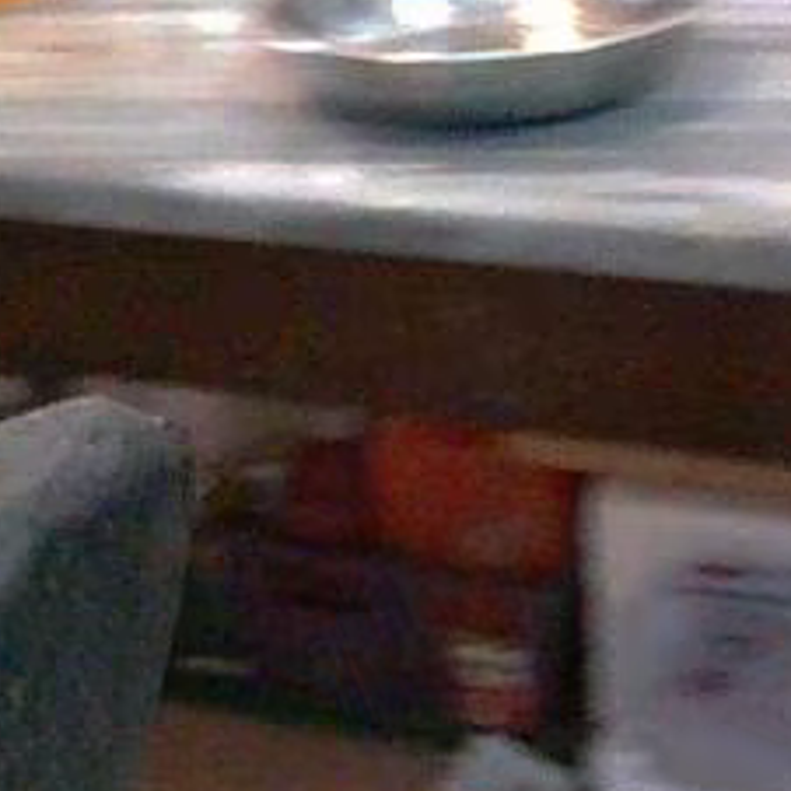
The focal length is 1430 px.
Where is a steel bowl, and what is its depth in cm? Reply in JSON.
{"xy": [474, 19], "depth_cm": 51.5}
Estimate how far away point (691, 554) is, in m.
0.96
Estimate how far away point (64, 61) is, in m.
0.53
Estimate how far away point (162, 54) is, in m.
0.53
